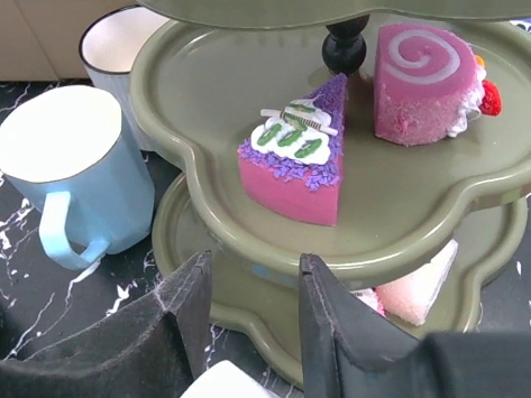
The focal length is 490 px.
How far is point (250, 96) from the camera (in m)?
0.279
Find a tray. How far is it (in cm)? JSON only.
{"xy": [252, 304], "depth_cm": 33.7}
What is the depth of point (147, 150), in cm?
43.3
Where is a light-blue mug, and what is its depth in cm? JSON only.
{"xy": [67, 157], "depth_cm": 29.4}
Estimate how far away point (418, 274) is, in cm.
30.0
